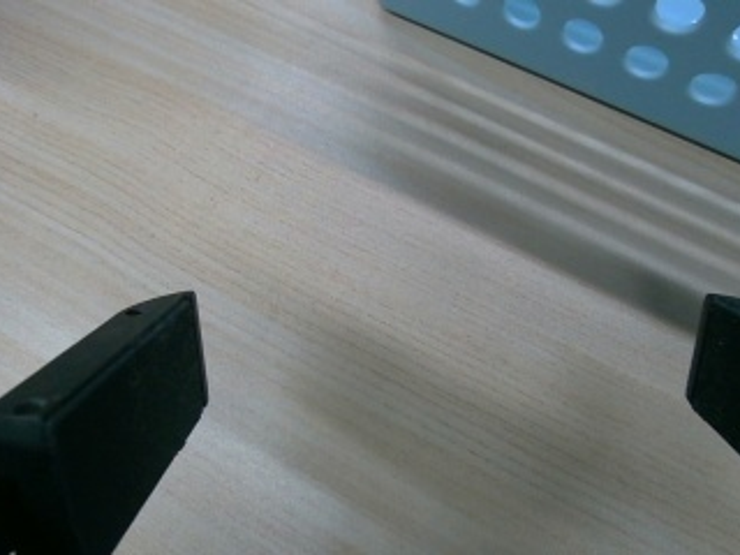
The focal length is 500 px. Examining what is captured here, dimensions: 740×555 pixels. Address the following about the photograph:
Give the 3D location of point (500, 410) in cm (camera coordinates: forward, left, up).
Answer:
(11.7, -3.1, -3.1)

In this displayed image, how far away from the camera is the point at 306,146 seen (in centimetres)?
13.8

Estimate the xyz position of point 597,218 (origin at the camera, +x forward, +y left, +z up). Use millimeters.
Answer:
(123, -58, 15)

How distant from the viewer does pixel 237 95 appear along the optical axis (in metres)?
0.145

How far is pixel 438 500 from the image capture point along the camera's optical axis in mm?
114

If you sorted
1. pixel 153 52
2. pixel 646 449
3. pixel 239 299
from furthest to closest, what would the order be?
pixel 153 52
pixel 239 299
pixel 646 449

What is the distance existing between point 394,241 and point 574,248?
0.149ft

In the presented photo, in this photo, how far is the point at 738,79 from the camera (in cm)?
9.7

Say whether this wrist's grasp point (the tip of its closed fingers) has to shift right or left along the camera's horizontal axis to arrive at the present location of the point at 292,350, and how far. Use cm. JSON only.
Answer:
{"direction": "left", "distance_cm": 3.5}

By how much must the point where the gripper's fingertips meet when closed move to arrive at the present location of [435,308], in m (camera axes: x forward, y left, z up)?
(0.012, 0.000, -0.001)

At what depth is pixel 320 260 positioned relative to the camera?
0.131 m

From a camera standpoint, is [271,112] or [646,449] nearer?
[646,449]

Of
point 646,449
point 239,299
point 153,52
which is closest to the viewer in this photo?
point 646,449

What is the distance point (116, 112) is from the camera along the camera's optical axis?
0.149m

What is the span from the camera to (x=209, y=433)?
12.4 centimetres

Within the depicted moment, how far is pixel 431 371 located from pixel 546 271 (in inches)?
1.48

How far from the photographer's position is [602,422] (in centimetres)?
11.3

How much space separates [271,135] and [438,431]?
0.090 m

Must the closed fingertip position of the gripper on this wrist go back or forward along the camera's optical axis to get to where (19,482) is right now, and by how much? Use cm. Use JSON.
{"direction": "back", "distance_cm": 5.6}

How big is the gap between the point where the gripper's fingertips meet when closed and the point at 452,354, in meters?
0.016

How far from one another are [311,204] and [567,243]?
67mm

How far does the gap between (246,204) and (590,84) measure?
0.094 m

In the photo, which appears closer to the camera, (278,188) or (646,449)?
(646,449)

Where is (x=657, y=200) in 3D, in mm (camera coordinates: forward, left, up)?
(122, -73, 20)

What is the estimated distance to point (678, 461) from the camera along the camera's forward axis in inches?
4.29

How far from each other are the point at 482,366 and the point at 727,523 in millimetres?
63
